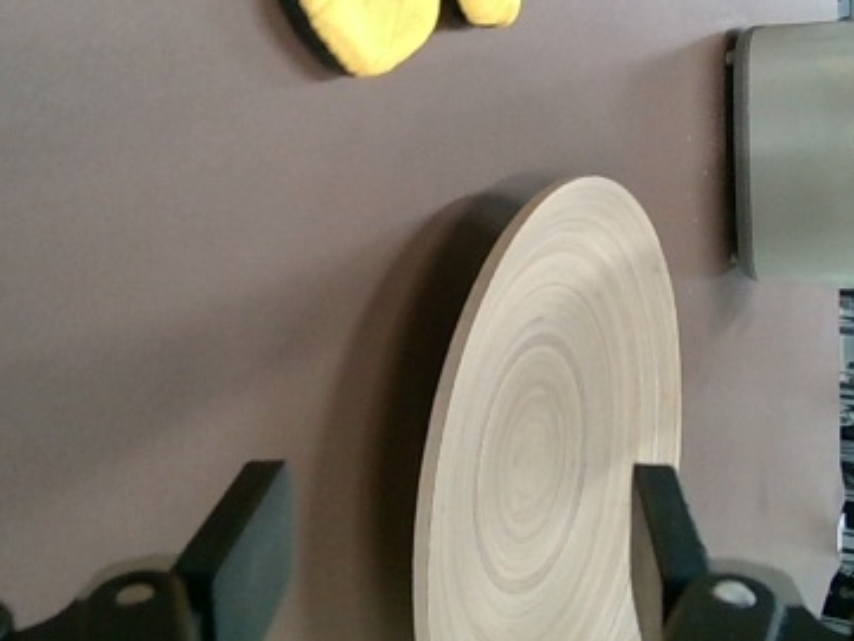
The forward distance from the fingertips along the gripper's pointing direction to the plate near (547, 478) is 0.318 meters.
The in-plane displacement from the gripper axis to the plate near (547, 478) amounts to 0.027 meters to the right and 0.119 meters down.
